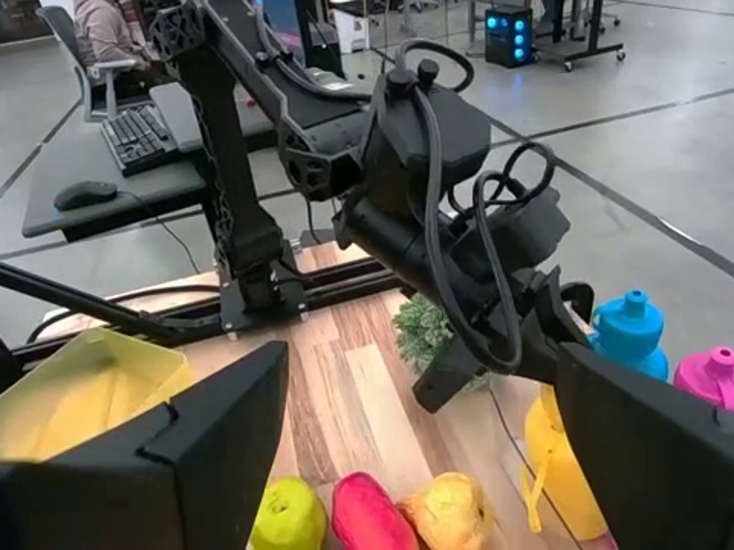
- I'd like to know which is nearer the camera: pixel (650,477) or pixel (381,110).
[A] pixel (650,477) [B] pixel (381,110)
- [A] pixel (650,477)
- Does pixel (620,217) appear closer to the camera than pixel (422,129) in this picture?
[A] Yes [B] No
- [B] No
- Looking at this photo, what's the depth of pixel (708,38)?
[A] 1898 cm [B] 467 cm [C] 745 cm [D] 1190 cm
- [B] 467 cm
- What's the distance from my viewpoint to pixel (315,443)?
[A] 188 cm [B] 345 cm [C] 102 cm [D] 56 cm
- [D] 56 cm
